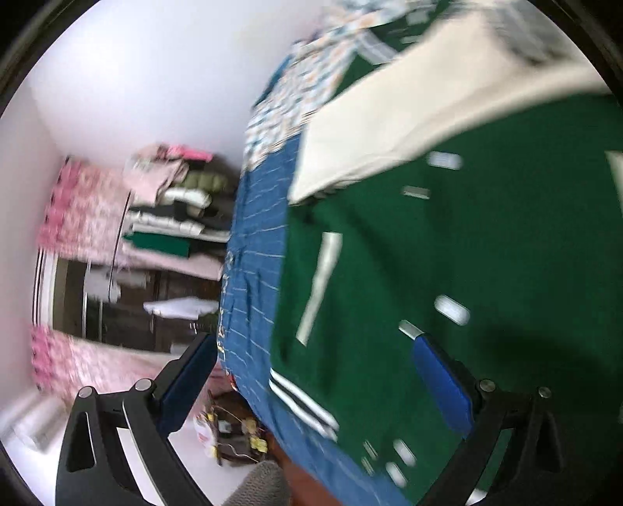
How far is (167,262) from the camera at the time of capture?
63.32 inches

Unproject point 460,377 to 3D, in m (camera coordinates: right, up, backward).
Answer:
(0.052, -0.040, -0.068)

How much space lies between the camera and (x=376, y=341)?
20.1 centimetres

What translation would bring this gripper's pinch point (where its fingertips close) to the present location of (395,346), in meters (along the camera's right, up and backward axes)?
(0.067, -0.031, -0.053)

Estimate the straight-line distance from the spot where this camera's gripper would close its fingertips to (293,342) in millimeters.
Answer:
198

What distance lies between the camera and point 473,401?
0.179 feet

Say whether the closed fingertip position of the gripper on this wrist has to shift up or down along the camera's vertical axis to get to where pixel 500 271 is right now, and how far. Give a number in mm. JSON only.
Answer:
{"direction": "up", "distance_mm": 32}

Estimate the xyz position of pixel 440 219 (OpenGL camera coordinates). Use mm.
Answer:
(98, 38, -167)

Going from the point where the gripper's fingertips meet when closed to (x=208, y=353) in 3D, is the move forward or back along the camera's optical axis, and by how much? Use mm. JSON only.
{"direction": "back", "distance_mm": 37}

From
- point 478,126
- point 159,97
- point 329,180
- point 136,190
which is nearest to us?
point 478,126

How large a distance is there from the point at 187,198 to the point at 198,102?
0.716 metres

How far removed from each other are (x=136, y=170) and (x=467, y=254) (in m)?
2.262

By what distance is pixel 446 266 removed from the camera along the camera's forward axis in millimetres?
158

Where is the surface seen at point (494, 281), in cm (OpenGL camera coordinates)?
(11.8, -1.0, -12.5)

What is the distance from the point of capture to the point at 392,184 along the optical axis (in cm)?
21.6

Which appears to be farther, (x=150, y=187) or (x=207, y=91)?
(x=150, y=187)

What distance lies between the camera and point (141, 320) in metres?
2.164

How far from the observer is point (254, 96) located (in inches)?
43.93

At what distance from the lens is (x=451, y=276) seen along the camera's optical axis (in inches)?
6.07

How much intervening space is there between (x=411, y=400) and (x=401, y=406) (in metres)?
0.012

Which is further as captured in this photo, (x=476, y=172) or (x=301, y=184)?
(x=301, y=184)

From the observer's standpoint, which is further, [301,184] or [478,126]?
[301,184]

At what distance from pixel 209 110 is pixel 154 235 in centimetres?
100.4

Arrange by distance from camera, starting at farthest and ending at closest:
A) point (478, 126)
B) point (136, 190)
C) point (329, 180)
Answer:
point (136, 190) → point (329, 180) → point (478, 126)

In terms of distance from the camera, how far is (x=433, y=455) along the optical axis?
4.69 inches

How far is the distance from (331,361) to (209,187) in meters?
1.785

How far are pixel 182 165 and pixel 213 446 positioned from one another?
8.382 ft
